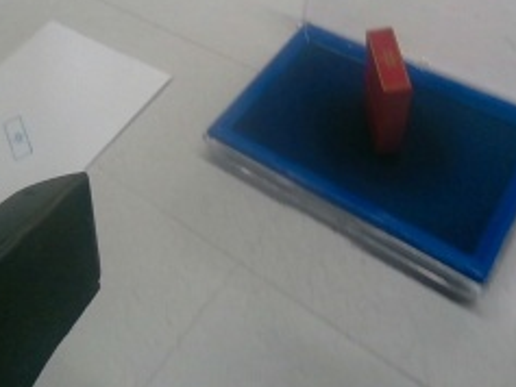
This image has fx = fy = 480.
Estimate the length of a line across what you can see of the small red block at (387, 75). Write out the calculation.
Real size ≈ 5.2 cm
Edge pixels: (384, 27), (393, 152)
Size in the image = √((393 − 384)² + (152 − 27)²) = 125 px
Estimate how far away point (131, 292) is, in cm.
19.9
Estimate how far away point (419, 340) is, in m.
0.176
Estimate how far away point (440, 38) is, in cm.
25.7
